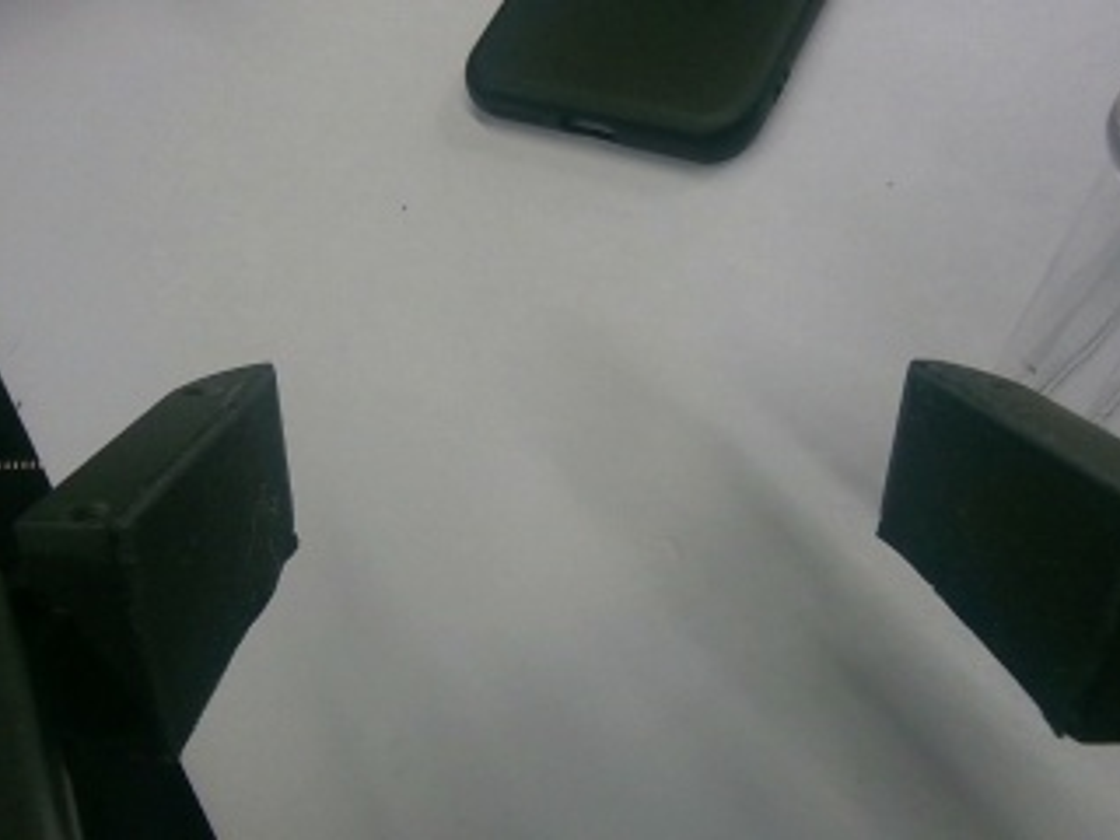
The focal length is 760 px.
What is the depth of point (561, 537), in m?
0.148
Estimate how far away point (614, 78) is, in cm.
17.6
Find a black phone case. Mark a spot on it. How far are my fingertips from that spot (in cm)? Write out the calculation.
Where the fingertips would meet: at (594, 464), depth ≈ 11.2 cm
Black phone case: at (652, 61), depth ≈ 17.5 cm
Forward = object depth - fingertip depth = 17.5 - 11.2 = 6.3 cm
Right of the fingertips ≈ 1.8 cm
Down from the fingertips ≈ -8.9 cm
Straight-line distance = √(forward² + right² + down²) = √(6.3² + 1.8² + (-8.9)²) = 11.1 cm
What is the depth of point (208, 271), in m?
0.204
